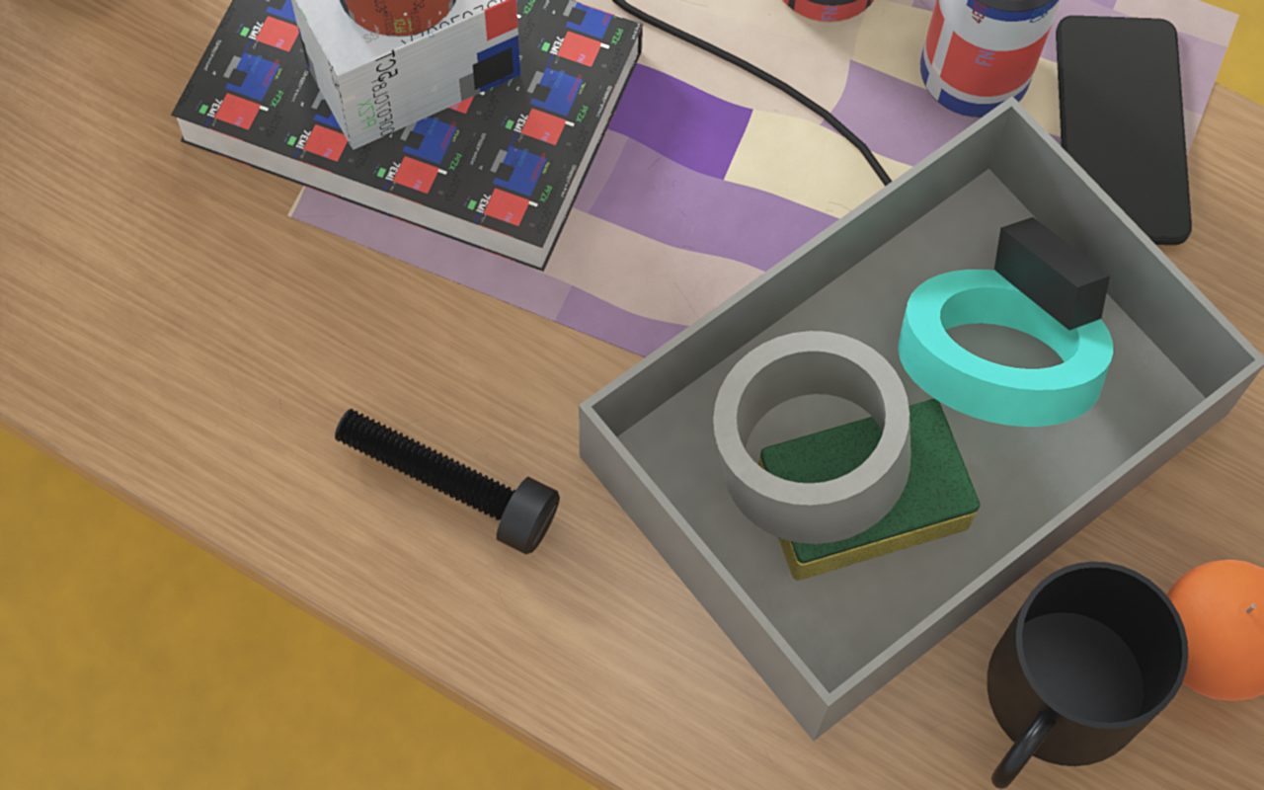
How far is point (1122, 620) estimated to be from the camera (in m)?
1.11

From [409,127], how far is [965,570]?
0.40 metres

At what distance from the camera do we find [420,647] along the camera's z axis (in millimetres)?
1125

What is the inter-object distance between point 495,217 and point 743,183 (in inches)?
5.89

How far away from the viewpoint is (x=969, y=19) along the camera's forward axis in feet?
3.81

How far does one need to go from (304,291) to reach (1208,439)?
51.0 cm

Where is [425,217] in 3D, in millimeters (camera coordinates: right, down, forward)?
(-117, -100, 1206)

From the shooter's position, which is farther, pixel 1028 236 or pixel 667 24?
pixel 667 24

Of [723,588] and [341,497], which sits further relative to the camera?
[341,497]

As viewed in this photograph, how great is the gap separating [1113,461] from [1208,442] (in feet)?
0.18

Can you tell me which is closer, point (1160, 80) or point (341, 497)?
point (341, 497)

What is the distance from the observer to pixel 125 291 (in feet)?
3.94

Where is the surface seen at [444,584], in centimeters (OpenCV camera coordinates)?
(-10.0, 10.1, 113.8)

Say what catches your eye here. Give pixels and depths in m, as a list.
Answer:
- bolt [458,481]: 1.132 m

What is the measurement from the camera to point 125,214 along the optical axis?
3.996ft

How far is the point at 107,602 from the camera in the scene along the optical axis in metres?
1.82

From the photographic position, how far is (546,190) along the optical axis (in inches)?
46.95

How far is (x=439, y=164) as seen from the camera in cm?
119.7
